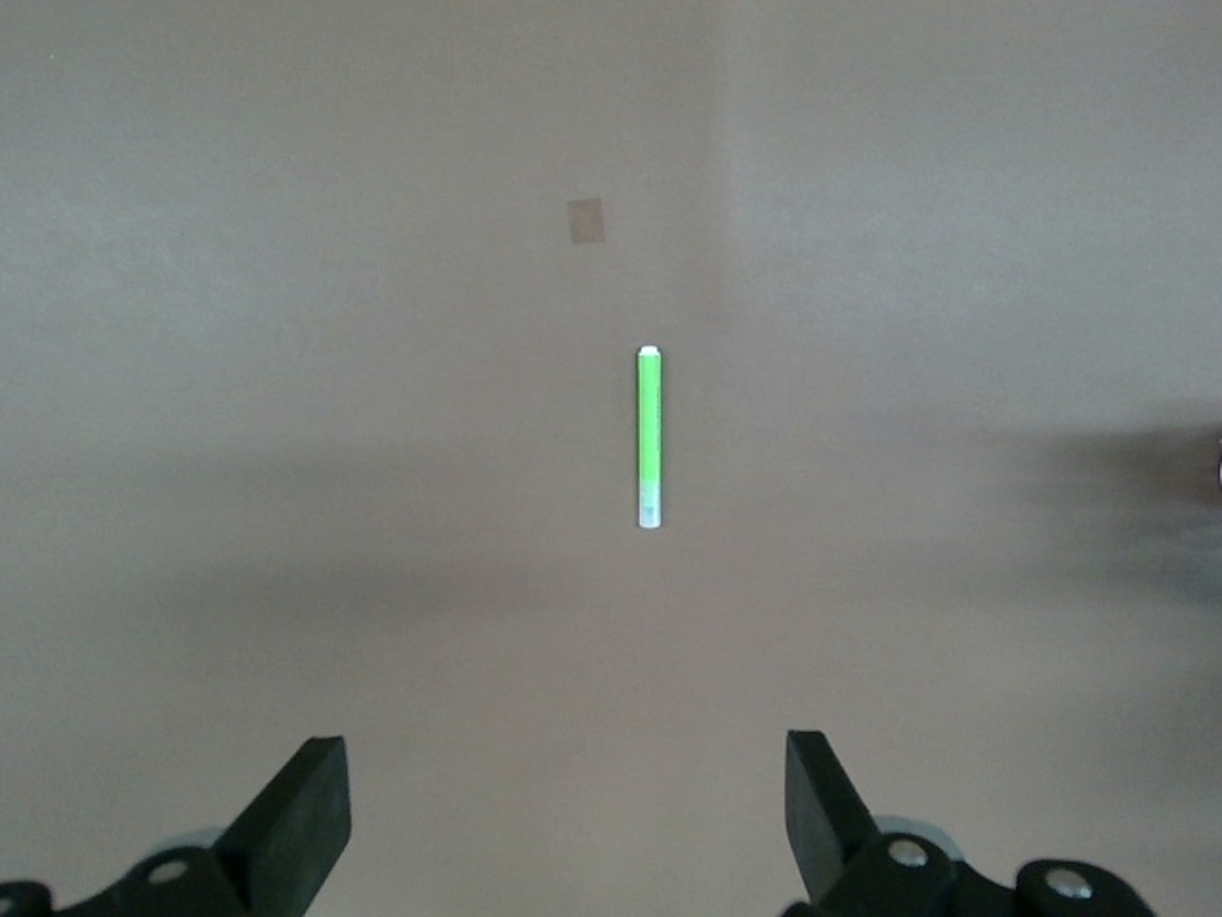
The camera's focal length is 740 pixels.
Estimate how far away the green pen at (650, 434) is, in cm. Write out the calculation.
Actual size ≈ 13.4 cm
Edges: (650, 346), (650, 528)
Apparent size = 528 - 346 = 182 px
Depth = focal length × actual size / apparent size = 740 × 13.4 / 182 = 54.5 cm
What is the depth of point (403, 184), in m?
0.511
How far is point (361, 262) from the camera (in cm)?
51.9
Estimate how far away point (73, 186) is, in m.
0.506
